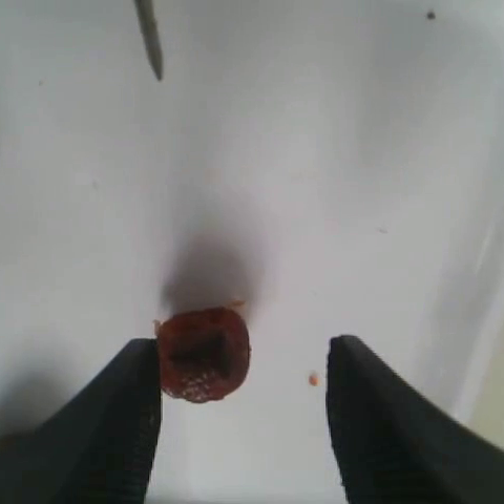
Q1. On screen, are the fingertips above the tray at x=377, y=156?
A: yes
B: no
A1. B

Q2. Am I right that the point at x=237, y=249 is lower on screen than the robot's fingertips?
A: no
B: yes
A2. A

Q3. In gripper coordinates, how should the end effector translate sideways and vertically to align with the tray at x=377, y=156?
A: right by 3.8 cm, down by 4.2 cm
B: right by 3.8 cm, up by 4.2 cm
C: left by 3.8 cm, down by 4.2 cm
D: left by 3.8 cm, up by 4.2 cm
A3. B

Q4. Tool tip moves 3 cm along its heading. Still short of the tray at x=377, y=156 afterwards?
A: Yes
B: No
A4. A

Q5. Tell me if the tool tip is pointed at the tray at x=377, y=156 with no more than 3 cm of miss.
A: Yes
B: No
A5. B

